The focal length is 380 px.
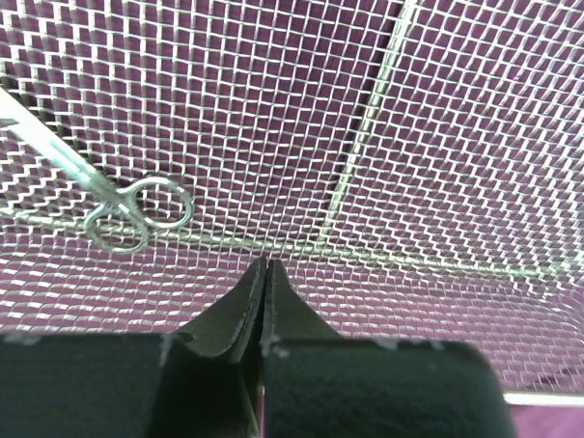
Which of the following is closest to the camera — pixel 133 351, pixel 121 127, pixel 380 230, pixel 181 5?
pixel 133 351

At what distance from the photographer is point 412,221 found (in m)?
0.186

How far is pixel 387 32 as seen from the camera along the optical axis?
5.12 inches

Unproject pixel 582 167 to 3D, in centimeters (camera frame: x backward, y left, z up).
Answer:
(-17.4, -13.2, 2.3)

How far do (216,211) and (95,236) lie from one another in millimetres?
58

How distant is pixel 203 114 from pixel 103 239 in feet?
0.263

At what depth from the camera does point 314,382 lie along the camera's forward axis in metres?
0.031

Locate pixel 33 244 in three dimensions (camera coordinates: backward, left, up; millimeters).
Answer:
(-169, 118, -12)

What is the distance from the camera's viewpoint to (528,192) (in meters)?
0.180

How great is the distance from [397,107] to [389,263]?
0.087 metres

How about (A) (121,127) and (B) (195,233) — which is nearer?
(A) (121,127)

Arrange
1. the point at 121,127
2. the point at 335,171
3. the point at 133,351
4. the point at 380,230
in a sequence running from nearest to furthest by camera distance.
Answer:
the point at 133,351, the point at 121,127, the point at 335,171, the point at 380,230

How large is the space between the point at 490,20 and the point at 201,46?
0.325ft

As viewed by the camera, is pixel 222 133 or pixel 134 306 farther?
pixel 134 306

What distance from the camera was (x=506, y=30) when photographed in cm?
13.3

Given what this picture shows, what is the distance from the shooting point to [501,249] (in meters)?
0.205

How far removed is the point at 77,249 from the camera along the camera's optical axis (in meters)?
0.173

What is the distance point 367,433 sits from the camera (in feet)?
0.095

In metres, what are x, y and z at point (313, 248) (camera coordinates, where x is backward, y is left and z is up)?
(-0.190, -0.011, -0.015)

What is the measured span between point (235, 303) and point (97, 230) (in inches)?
4.17

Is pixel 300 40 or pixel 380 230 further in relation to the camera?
pixel 380 230

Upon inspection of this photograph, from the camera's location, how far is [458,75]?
14.2 centimetres
